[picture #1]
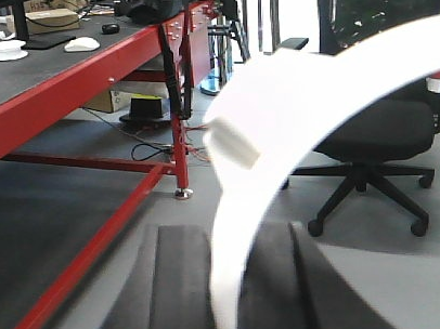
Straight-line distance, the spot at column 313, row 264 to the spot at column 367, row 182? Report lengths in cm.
205.5 centimetres.
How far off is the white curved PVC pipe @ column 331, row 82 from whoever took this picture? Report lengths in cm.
8.8 centimetres.
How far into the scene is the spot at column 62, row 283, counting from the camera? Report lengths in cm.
164.1 centimetres.
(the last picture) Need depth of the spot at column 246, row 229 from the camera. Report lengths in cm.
8.7 centimetres.
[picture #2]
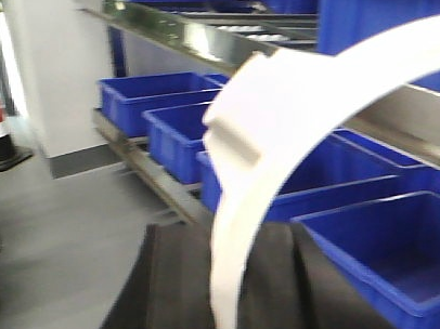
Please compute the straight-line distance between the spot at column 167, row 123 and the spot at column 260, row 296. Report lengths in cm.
181.2 centimetres.
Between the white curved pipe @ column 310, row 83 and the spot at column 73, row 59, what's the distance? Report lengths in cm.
242.8 centimetres.
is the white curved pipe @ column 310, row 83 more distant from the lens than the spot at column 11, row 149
No.
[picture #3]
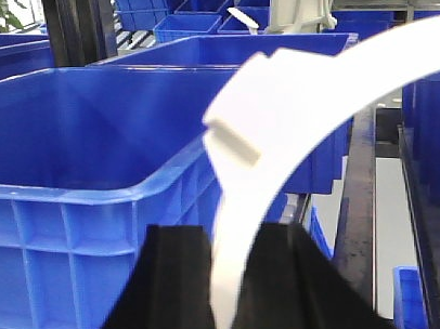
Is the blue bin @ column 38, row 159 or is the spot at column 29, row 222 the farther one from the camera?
The blue bin @ column 38, row 159.
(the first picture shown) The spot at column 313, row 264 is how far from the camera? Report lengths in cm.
9.1 centimetres.
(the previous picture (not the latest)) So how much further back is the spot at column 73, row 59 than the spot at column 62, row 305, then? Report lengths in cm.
47.6 centimetres.
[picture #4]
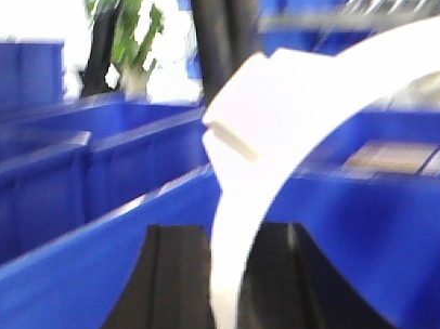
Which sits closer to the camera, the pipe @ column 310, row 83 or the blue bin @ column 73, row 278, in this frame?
The pipe.
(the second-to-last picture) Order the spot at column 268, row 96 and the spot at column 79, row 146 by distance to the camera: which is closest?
The spot at column 268, row 96.
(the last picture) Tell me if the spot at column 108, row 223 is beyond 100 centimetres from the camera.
No.
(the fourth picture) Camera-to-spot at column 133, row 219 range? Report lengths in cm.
53.9 centimetres.
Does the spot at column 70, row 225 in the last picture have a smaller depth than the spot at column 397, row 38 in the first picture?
No.
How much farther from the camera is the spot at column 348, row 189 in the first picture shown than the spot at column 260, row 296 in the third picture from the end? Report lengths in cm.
194.2 centimetres.
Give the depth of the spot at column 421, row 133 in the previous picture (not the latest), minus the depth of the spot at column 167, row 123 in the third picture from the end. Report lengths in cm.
-121.9 centimetres.
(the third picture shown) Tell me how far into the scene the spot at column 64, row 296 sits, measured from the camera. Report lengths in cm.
28.1 centimetres.
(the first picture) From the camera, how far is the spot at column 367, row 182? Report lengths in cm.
206.9 centimetres.
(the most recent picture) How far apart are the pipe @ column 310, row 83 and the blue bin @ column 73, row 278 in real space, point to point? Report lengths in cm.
41.6 centimetres.
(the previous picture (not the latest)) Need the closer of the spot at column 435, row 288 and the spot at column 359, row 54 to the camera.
The spot at column 359, row 54.
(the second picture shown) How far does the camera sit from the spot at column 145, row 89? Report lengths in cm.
223.4 centimetres.
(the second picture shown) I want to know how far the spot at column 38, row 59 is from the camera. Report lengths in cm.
228.9 centimetres.
